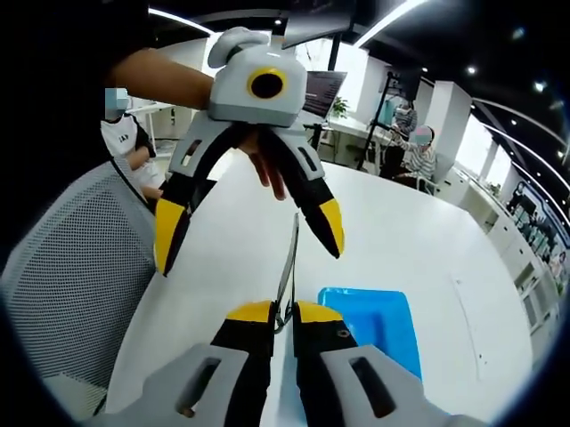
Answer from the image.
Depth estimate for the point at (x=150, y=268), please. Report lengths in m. 0.226 m
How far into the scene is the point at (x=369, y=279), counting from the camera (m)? 0.276 m
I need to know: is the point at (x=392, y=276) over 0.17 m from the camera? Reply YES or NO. YES
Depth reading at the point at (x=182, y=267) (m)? 0.233 m
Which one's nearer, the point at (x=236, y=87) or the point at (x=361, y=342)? the point at (x=236, y=87)
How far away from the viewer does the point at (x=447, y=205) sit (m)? 0.648 m
